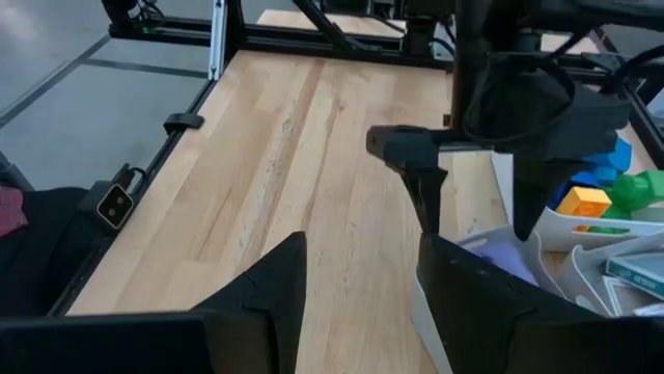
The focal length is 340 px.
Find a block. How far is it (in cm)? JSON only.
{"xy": [586, 202], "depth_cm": 33.9}
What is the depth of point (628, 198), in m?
0.364
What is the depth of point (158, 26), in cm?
70.7
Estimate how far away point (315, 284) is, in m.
0.376
